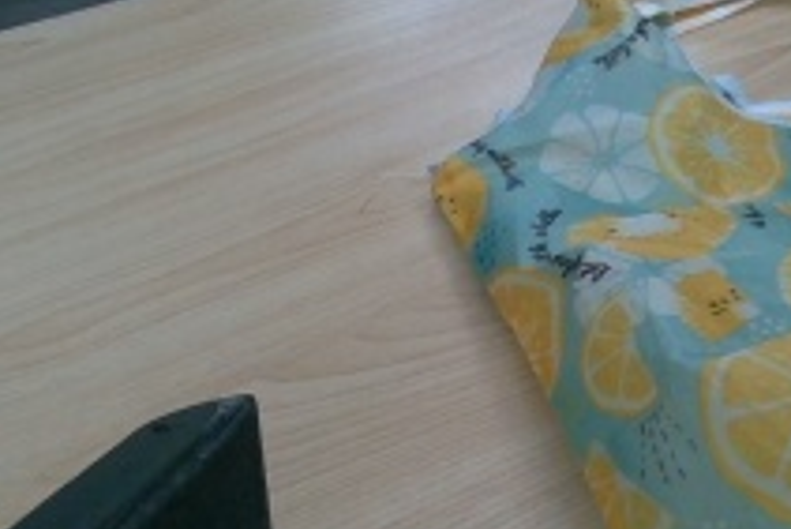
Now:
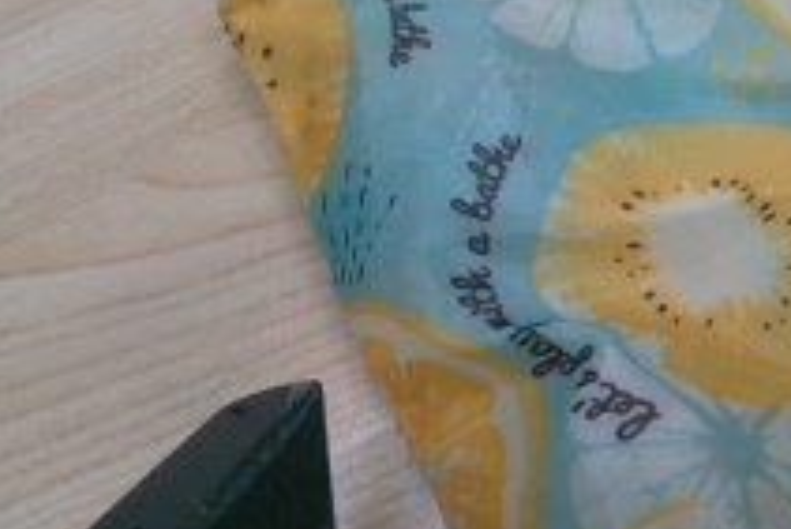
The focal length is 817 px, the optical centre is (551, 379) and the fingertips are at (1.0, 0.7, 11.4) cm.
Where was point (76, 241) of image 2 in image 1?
[324, 364]
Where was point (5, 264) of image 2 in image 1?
[286, 374]
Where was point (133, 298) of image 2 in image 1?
[355, 389]
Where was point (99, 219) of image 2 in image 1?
[335, 355]
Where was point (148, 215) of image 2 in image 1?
[361, 353]
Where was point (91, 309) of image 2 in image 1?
[334, 395]
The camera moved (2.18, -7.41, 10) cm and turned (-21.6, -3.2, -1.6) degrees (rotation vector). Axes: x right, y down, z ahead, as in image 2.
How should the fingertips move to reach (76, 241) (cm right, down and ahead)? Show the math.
Same point in image 1: (324, 364)
Lens distortion: small
Corrected for the turn = (324, 364) rotated by (21.6, 3.2, 1.6) degrees = (361, 34)
Parallax in x = 361 − 76 = 285 px
Pixels from centre = 361 − 551 = -190 px
Depth = (focal length × move right − pixels from centre × move ahead) ÷ parallax = (817 × 2.18 − (-190) × 10) ÷ 285 = (1781.06 − (-1900)) ÷ 285 = 3681.06 ÷ 285 = 12.9 cm
Right of the camera = (x − centre x) × depth ÷ focal length = (76 − 551) × 12.9 ÷ 817 = -7.5 cm
Down from the camera = (y − centre y) × depth ÷ focal length = (241 − 379) × 12.9 ÷ 817 = -2.2 cm
Offset = (right, down, depth) − fingertips = (-7.5, -2.2, 12.9) − (1.0, 0.7, 11.4) = (-8.5, -2.9, 1.5) cm
Would the fingertips close on that exact spot? no
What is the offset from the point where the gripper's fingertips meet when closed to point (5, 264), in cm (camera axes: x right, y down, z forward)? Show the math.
Same point in image 1: (286, 374)
Lens distortion: small
Corrected for the turn = (286, 374) rotated by (21.6, 3.2, 1.6) degrees = (322, 45)
Parallax in x = 322 − 5 = 317 px
Pixels from centre = 322 − 551 = -229 px
Depth = (focal length × move right − pixels from centre × move ahead) ÷ parallax = (817 × 2.18 − (-229) × 10) ÷ 317 = (1781.06 − (-2290)) ÷ 317 = 4071.06 ÷ 317 = 12.8 cm
Right of the camera = (x − centre x) × depth ÷ focal length = (5 − 551) × 12.8 ÷ 817 = -8.6 cm
Down from the camera = (y − centre y) × depth ÷ focal length = (264 − 379) × 12.8 ÷ 817 = -1.8 cm
Offset = (right, down, depth) − fingertips = (-8.6, -1.8, 12.8) − (1.0, 0.7, 11.4) = (-9.6, -2.5, 1.4) cm
Would the fingertips close on that exact spot? no
